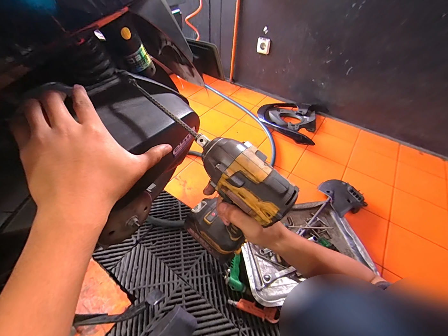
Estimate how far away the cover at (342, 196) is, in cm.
79.4
